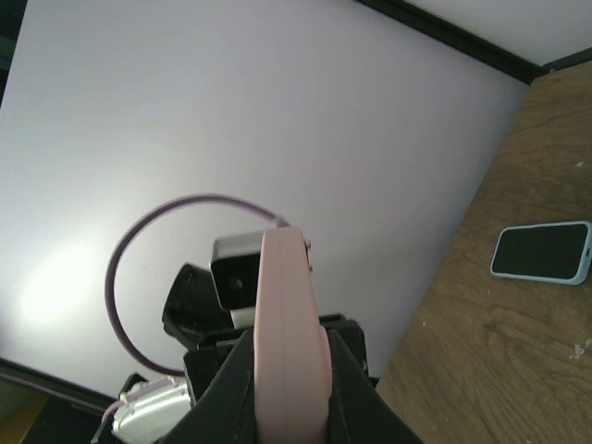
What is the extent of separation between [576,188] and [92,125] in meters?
0.819

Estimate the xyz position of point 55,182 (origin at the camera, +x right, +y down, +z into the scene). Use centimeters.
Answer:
(-48.8, -8.0, 72.9)

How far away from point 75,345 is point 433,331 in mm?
764

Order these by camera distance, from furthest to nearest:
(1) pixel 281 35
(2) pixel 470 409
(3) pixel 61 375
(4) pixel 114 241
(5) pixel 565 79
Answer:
(3) pixel 61 375 → (4) pixel 114 241 → (1) pixel 281 35 → (5) pixel 565 79 → (2) pixel 470 409

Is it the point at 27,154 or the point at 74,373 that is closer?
the point at 27,154

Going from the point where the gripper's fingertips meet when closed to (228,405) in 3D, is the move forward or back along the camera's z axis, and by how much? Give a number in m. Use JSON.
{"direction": "back", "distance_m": 0.034}

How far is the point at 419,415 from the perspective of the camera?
0.592 metres

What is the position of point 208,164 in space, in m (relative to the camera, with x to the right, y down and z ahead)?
(-0.174, -0.117, 0.734)

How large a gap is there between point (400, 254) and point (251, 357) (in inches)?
29.55

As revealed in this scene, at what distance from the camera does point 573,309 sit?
1.319ft

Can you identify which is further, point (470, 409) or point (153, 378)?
point (153, 378)

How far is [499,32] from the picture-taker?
64.2 centimetres

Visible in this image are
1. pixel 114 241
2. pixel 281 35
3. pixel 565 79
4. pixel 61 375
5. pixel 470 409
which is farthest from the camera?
pixel 61 375

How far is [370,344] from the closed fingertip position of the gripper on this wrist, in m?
0.791

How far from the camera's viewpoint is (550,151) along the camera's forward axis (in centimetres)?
54.0

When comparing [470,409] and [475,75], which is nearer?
[470,409]

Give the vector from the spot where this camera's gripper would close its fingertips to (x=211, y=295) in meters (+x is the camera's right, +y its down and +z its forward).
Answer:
(-0.071, 0.028, 0.208)

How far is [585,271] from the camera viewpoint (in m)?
0.400

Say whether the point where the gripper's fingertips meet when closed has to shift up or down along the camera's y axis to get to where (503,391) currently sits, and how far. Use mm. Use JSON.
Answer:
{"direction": "down", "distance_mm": 179}

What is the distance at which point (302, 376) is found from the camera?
0.201ft

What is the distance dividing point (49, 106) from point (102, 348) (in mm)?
524

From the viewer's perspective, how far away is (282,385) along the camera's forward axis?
60 mm

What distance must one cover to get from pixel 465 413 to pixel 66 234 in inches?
31.35

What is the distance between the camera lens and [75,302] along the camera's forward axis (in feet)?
2.564

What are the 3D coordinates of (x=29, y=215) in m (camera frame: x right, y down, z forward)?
(-0.549, -0.012, 0.740)

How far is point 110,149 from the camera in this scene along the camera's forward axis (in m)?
0.720

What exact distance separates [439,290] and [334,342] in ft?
2.173
